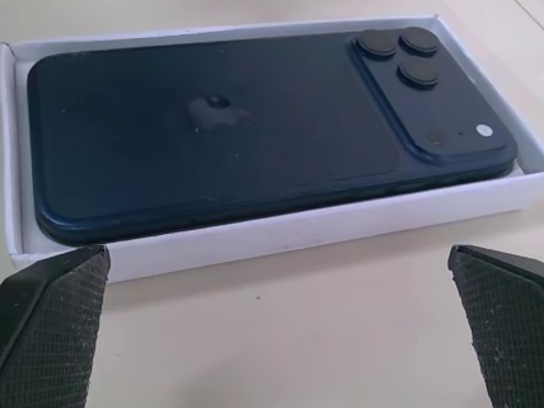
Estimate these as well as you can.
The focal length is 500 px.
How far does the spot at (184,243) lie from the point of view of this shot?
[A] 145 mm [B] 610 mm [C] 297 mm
A

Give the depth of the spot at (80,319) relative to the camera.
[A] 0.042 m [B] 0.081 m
B

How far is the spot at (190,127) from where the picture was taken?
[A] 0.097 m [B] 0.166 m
B

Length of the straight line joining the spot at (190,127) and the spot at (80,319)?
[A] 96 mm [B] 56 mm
A

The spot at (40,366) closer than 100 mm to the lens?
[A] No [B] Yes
B

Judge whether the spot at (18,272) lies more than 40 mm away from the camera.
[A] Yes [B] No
A

